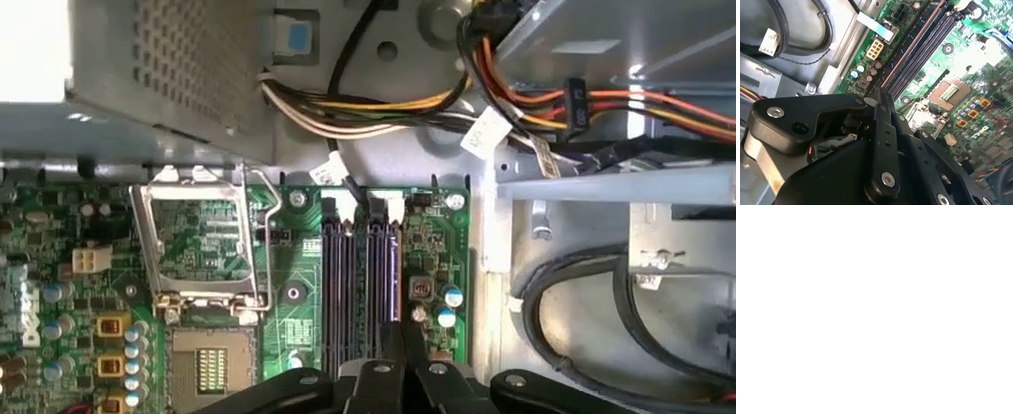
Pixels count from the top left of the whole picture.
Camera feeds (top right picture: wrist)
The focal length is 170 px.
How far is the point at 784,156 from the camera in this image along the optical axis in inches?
2.56

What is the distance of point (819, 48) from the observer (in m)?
0.187

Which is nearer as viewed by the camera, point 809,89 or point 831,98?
point 831,98

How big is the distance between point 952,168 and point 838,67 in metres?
0.158

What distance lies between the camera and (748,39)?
7.51 inches

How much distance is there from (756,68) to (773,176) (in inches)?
4.87

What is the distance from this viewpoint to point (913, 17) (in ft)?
0.528

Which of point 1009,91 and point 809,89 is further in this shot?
point 1009,91

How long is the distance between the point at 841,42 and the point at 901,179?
0.533ft

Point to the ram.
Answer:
[892, 74]

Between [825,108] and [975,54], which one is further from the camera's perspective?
[975,54]

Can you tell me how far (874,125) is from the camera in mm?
96

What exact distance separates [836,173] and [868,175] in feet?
0.039

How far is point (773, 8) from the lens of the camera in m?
0.148

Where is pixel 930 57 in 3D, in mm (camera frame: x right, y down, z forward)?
(59, -49, 182)

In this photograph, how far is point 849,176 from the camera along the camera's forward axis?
6.5 cm

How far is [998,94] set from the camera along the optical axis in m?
0.204

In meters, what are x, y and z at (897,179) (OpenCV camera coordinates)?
(0.008, 0.029, 0.064)
